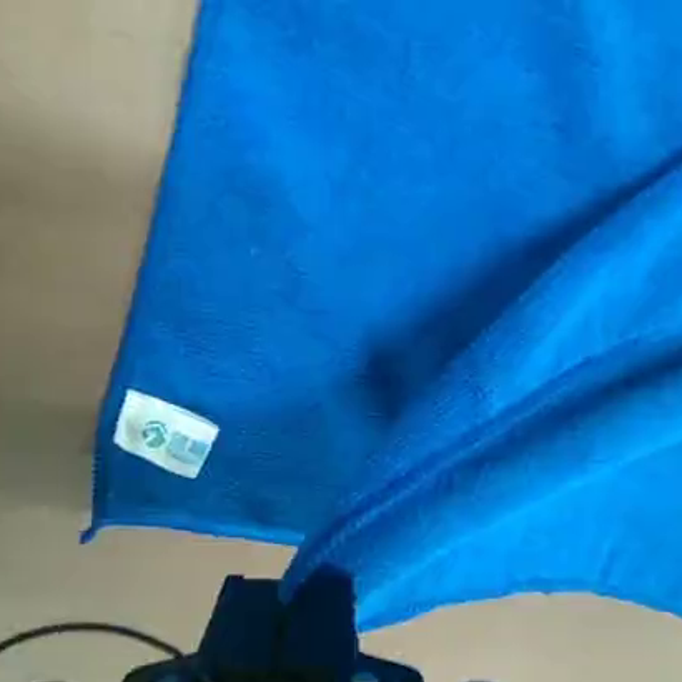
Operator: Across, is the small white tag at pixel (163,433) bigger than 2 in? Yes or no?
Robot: No
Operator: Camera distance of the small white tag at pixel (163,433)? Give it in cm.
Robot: 22.9 cm
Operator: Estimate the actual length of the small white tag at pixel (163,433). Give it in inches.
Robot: 1.3 in
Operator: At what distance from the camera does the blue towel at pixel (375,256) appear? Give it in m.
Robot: 0.220 m
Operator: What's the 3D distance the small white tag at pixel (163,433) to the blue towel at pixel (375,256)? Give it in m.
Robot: 0.097 m
